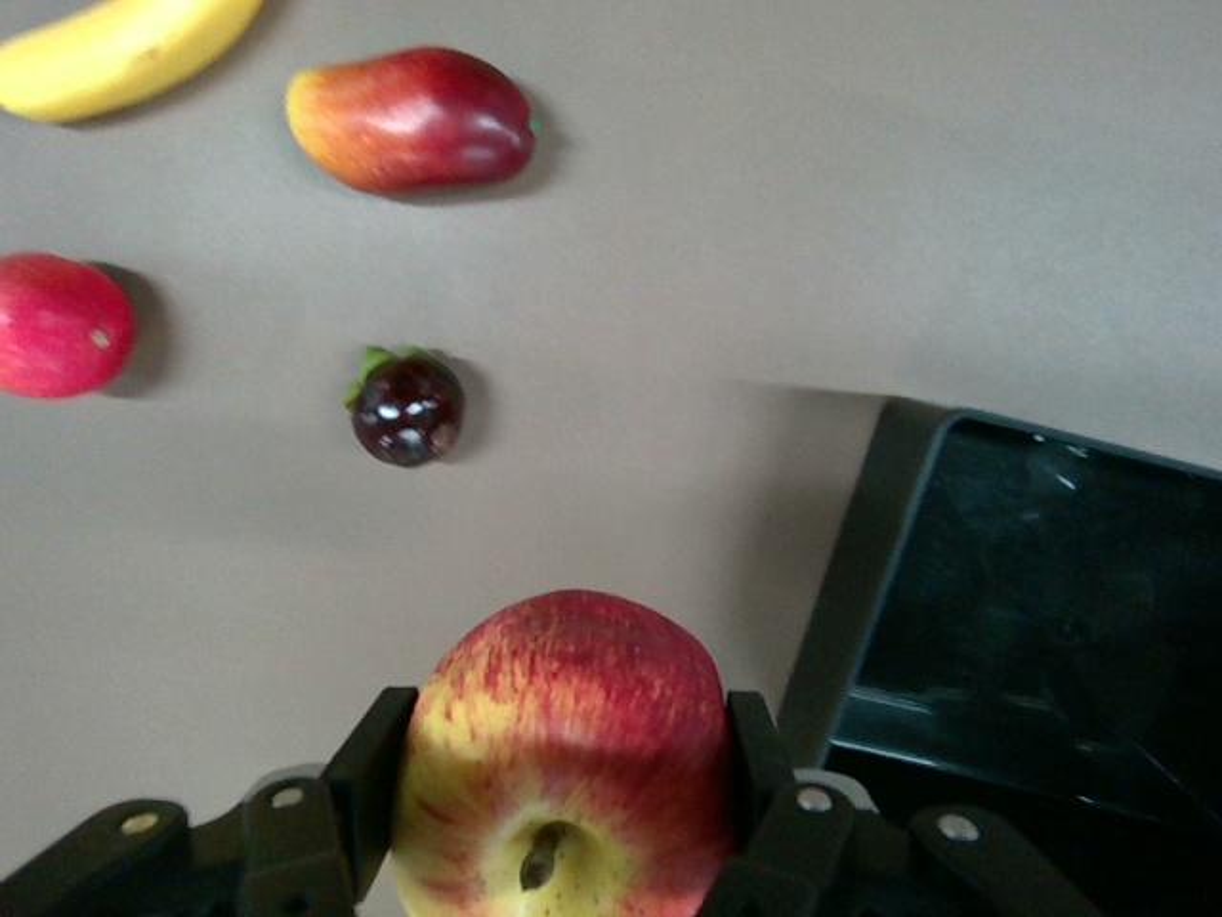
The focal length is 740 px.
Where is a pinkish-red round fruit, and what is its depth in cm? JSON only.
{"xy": [58, 325], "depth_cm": 36.6}
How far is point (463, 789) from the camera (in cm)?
12.3
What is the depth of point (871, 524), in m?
0.38
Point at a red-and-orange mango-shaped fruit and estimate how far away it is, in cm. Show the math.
Location: (411, 119)
Edge pixels: (295, 138), (529, 105)
Size in the image = √((529 − 295)² + (138 − 105)²) = 236 px
Real size ≈ 11.5 cm
Depth = focal length × real size ÷ size in the image = 740 × 11.5 ÷ 236 = 36.1 cm
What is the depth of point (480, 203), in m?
0.40
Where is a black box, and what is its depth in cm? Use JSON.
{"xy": [850, 612], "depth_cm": 37.2}
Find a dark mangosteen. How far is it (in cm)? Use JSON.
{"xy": [405, 405], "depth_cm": 37.7}
